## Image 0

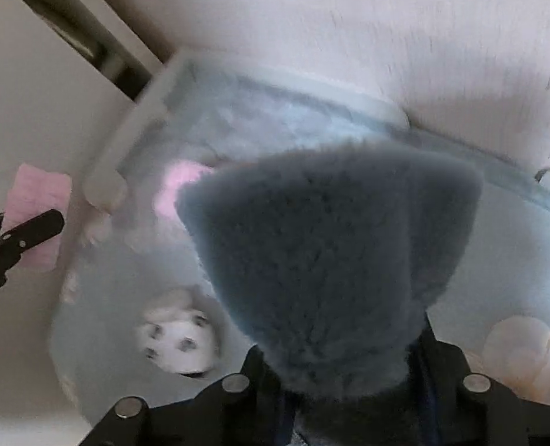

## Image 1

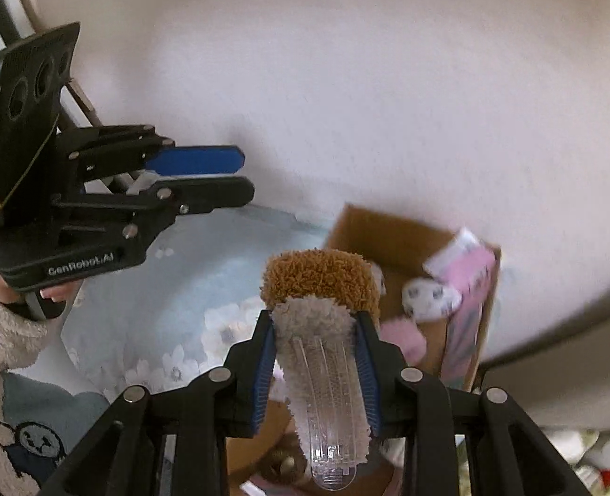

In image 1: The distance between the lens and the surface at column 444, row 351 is 27.6 cm.
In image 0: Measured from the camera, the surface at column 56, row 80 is 32.4 cm away.
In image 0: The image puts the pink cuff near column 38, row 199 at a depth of 25.0 cm.
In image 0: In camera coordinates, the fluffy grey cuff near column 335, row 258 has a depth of 6.9 cm.
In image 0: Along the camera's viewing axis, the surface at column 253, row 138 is 32.4 cm out.
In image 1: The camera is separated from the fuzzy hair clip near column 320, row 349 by 12.0 cm.
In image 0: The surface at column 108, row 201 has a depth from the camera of 37.9 cm.
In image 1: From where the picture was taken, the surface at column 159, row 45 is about 23.2 cm away.
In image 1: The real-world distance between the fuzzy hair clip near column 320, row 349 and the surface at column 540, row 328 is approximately 53.4 cm.
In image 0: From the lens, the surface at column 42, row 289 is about 37.0 cm away.
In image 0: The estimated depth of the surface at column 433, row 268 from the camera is 7.7 cm.
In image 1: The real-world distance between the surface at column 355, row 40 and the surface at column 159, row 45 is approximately 21.7 cm.
